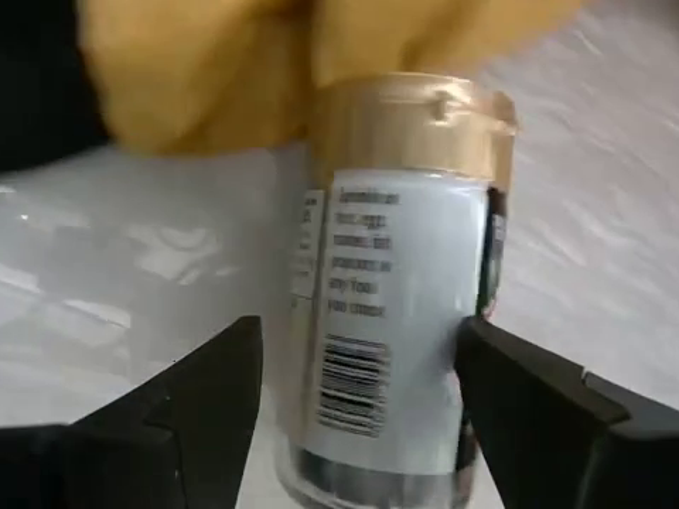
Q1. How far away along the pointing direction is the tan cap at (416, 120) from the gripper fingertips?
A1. 2 centimetres forward.

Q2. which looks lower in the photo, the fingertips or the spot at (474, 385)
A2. The spot at (474, 385) is lower in the photo.

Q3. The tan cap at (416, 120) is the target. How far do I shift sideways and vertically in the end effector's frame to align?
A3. 1 centimetre right, 5 centimetres up.

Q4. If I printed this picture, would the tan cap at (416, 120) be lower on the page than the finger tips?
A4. No.

